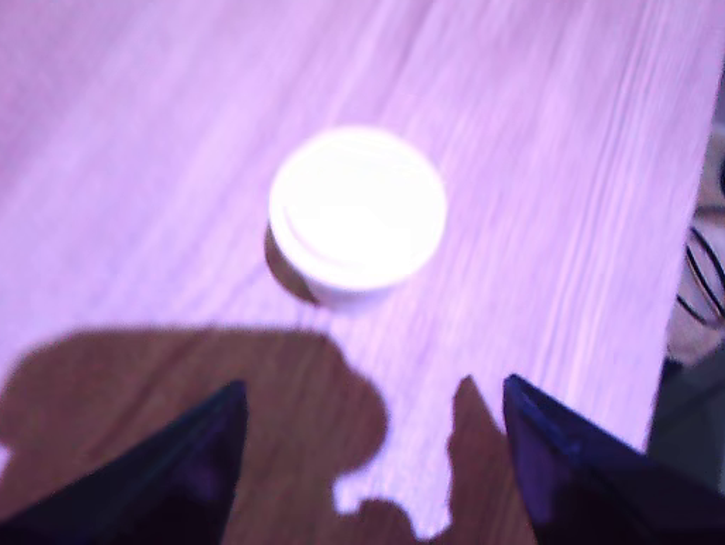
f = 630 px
Input: Say which is nearer to the lens: pixel (261, 122) or the capsule at (357, 213).
Output: The capsule at (357, 213)
Input: Is pixel (713, 202) farther from the camera than pixel (368, 192), or is it the other way around?
Output: Pixel (713, 202)
Input: How far are pixel (354, 442) and the capsule at (357, 213) from each other? A rough figure will do. Don't use digits.
Output: Six centimetres
